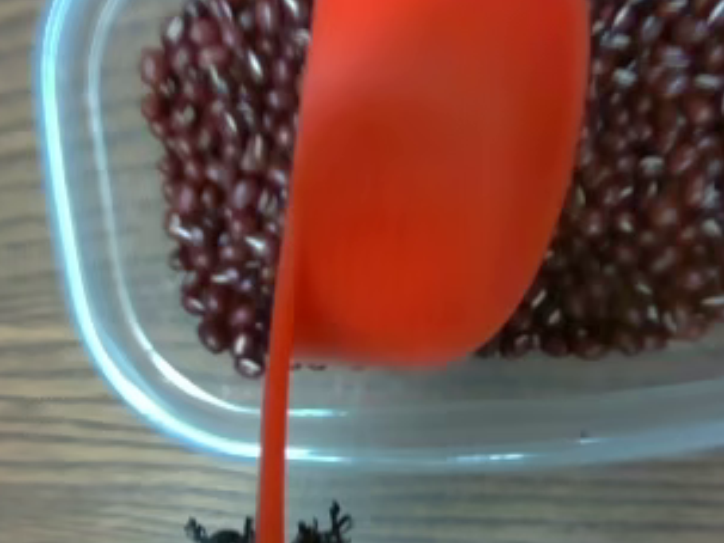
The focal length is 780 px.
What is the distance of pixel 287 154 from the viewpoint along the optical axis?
177 millimetres

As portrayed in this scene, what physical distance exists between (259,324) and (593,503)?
111mm

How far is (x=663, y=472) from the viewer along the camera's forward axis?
0.217m

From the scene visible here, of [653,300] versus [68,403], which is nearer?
[653,300]

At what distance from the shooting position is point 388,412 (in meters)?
0.221

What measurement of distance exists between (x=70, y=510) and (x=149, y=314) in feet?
0.237

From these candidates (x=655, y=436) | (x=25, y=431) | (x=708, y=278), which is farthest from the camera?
(x=25, y=431)

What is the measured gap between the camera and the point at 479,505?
224 mm

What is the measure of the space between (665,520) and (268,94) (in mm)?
156

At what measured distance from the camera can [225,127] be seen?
174mm

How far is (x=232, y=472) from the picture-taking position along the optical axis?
23.0cm

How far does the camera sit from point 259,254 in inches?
7.02

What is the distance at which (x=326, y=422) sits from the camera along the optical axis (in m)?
0.222

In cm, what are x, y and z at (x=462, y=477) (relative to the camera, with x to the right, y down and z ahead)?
(2.8, 5.9, 22.3)

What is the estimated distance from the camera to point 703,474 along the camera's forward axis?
216 millimetres

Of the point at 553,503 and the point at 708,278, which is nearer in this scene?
the point at 708,278

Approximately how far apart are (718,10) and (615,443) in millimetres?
112

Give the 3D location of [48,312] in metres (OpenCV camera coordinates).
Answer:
(-0.096, 0.012, 0.230)

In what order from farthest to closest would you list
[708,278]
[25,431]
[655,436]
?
[25,431] → [655,436] → [708,278]

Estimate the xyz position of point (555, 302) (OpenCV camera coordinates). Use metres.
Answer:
(0.042, 0.007, 0.174)

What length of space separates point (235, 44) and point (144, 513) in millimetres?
146

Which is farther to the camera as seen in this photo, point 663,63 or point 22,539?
point 22,539

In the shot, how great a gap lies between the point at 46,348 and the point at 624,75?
0.581 ft
